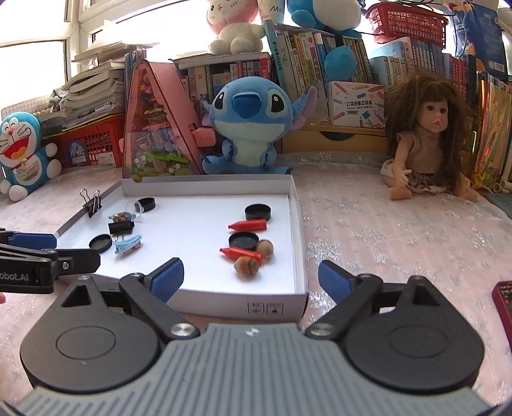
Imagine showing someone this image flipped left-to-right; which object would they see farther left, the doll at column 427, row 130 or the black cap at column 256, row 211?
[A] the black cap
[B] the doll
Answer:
B
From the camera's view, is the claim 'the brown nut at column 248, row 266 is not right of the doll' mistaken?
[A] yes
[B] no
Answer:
B
